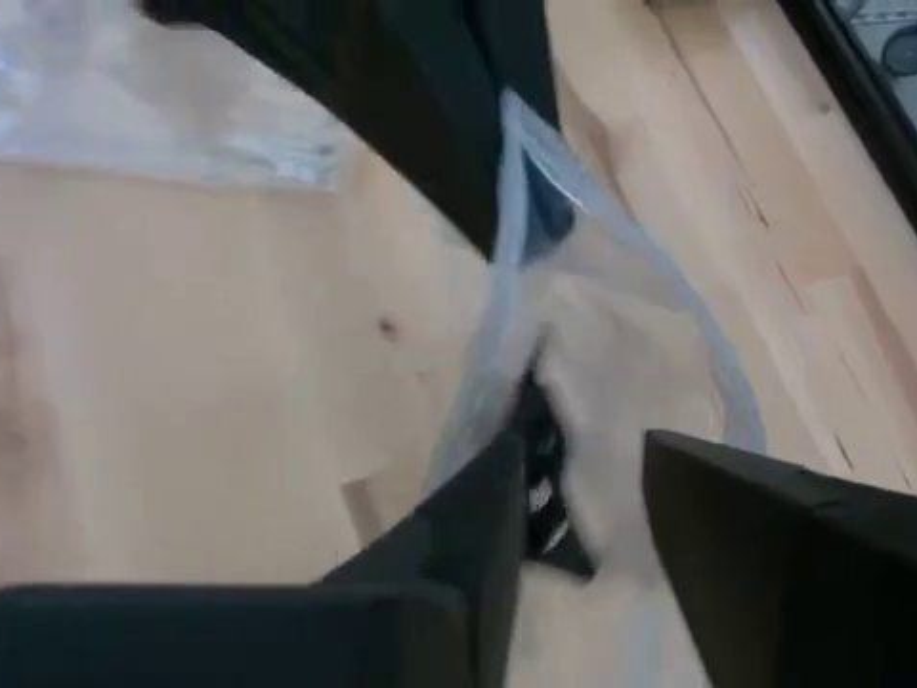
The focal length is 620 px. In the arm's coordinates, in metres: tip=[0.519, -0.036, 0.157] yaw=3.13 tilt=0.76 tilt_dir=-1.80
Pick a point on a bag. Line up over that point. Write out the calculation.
Bag: pixel (83, 86)
Where the gripper would land: (471, 533)
Error right in the image ≈ -0.184 m
Error up in the image ≈ 0.186 m
Image right, in the arm's axes = (cos(yaw), sin(yaw)) = (cos(3.13), sin(3.13)) = (-1.000, 0.012)
Image up, in the arm's axes = (-sin(yaw), cos(yaw)) = (-0.012, -1.000)
Move = error right * image right + error up * image up = -0.184 * (-1.000, 0.012) + 0.186 * (-0.012, -1.000) = (0.182, -0.188) m
New position = tip + move = (0.519, -0.036) + (0.182, -0.188) = (0.701, -0.224) m
Distance to move = sqrt(0.182^2 + (-0.188)^2) = 0.262 m
Already lined up (within 0.02 m)? 0.262 >= 0.02, so no
